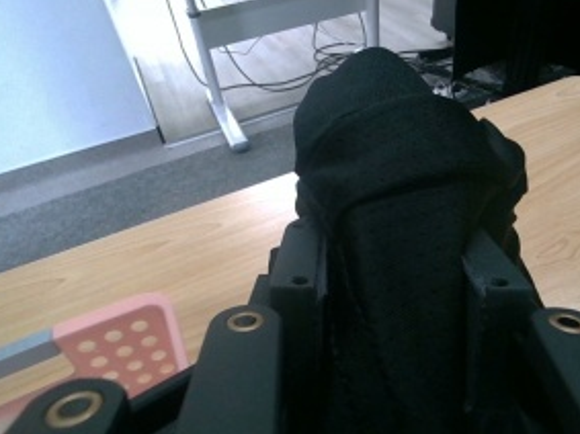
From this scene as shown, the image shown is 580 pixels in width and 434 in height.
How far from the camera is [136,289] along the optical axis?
397mm

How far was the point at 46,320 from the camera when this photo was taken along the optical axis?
1.279 ft

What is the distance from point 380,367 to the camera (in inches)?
3.16

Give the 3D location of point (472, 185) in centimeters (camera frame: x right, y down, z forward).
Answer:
(3.8, -0.7, 9.0)

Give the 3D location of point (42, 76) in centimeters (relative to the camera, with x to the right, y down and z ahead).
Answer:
(-80.6, -46.1, 156.4)

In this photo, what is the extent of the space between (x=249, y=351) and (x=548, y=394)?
0.043 meters

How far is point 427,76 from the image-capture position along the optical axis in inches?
73.96

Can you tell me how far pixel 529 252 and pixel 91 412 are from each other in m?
0.370

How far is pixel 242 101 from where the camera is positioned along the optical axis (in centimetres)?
203.6

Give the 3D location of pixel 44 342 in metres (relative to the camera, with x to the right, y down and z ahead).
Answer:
(-0.136, 0.071, 0.264)

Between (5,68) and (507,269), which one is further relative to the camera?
(5,68)

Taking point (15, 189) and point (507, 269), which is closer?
point (507, 269)

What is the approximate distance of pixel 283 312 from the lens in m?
0.078

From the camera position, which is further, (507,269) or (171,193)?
(171,193)

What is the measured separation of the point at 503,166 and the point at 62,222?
1.687 metres

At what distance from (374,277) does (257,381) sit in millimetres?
34

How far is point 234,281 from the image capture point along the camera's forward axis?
0.383 meters

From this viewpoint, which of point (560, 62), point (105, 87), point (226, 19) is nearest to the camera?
point (560, 62)

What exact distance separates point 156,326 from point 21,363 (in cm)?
7.2

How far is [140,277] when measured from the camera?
1.335ft

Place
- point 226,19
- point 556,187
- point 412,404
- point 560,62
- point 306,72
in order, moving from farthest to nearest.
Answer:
point 306,72 > point 226,19 > point 560,62 > point 556,187 > point 412,404

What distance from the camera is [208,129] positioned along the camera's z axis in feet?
6.122
